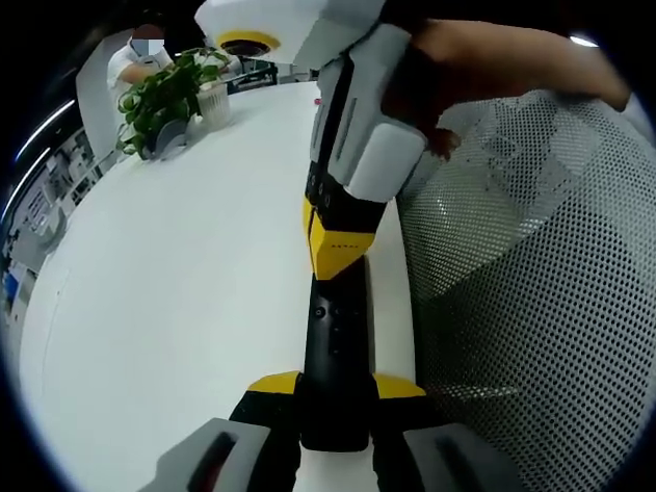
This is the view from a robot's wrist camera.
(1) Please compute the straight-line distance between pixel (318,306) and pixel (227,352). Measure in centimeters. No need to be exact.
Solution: 7
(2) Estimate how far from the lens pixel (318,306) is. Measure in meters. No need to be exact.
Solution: 0.14
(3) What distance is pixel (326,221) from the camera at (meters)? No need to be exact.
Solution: 0.10
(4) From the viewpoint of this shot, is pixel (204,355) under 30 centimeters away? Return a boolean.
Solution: true
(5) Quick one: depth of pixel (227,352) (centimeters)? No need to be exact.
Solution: 13
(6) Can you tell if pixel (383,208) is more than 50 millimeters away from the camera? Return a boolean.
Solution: true
